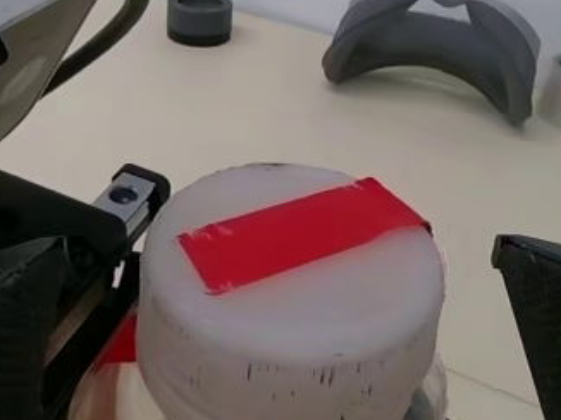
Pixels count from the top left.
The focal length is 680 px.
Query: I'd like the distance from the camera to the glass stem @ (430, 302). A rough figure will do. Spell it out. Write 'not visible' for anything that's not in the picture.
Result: not visible
